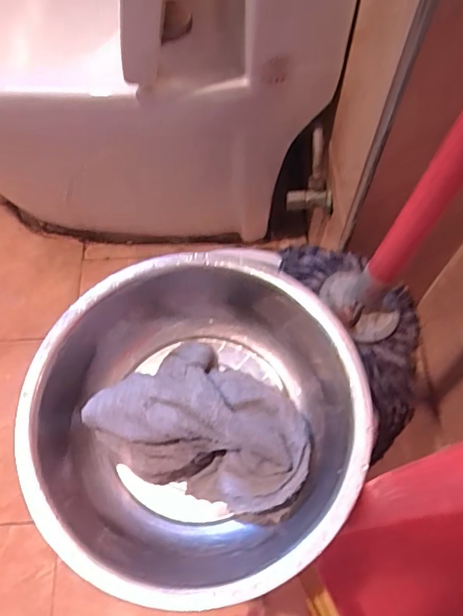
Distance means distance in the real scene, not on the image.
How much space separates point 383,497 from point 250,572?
30.1cm

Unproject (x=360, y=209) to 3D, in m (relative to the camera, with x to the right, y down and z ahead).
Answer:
(0.154, -0.118, 0.593)

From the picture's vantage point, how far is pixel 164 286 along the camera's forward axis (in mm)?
469

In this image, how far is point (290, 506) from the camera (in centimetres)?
43.1

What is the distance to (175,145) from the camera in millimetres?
718

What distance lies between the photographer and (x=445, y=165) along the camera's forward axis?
32.8 cm

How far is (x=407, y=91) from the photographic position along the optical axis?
17.19 inches

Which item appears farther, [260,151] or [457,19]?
[260,151]

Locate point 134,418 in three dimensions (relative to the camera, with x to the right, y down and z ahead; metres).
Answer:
(-0.079, 0.090, 0.406)

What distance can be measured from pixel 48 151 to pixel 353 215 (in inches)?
17.02

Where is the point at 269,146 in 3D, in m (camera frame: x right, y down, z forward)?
(0.058, -0.242, 0.742)

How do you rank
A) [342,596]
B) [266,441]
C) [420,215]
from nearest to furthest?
[420,215], [266,441], [342,596]

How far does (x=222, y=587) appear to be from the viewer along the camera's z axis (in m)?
0.35

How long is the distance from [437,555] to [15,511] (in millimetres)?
618

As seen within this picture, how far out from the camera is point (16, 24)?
80.3cm

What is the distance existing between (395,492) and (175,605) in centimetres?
35.2

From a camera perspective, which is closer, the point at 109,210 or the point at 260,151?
the point at 260,151

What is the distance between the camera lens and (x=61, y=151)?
698mm

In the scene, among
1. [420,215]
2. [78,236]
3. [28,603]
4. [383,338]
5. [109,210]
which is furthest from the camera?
[78,236]

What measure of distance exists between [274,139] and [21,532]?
713mm

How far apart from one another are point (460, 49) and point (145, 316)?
1.170 ft

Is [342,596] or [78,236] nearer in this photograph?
[342,596]

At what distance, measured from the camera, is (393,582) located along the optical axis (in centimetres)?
59.9
